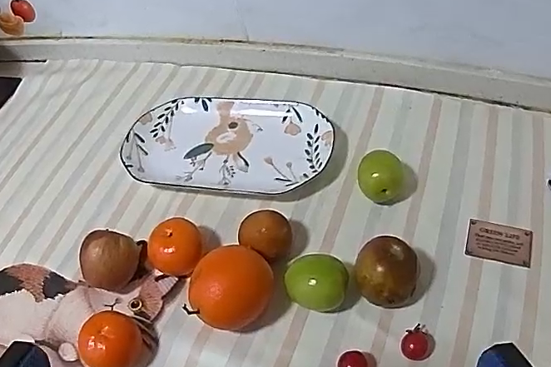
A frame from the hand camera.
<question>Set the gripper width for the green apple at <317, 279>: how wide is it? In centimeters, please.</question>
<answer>That'd be about 5.9 centimeters.</answer>
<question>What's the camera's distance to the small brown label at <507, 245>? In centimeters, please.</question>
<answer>Somewhere near 50.8 centimeters.</answer>
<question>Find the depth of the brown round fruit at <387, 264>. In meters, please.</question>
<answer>Estimated at 0.461 meters.</answer>
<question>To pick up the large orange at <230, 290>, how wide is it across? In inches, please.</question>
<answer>It's about 2.9 inches across.</answer>
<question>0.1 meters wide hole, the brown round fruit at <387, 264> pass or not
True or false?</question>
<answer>true</answer>
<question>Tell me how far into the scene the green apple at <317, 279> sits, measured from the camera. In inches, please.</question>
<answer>Depth: 18.6 inches.</answer>
